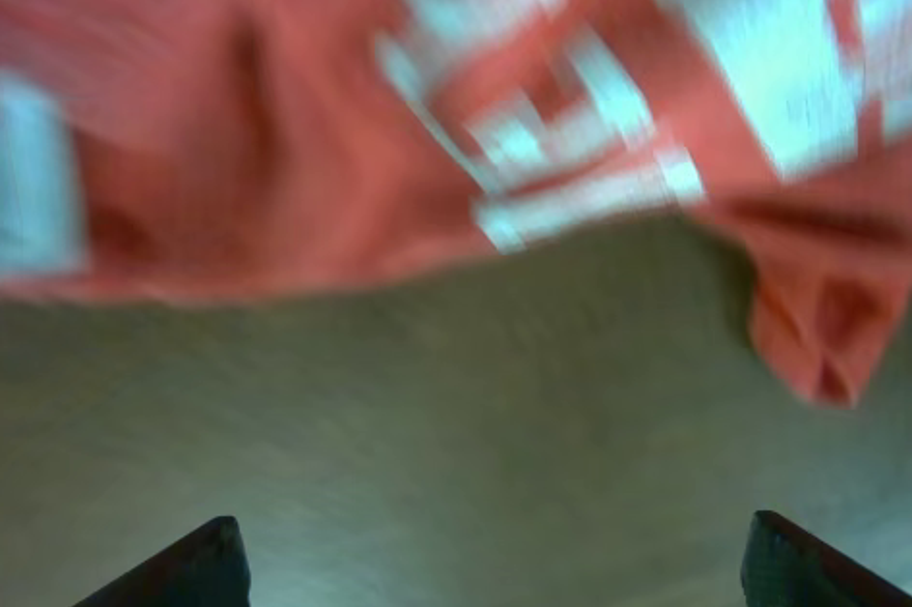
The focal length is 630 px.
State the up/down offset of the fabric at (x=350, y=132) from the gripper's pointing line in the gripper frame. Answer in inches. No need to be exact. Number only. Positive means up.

2

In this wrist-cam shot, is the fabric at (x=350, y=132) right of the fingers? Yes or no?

no

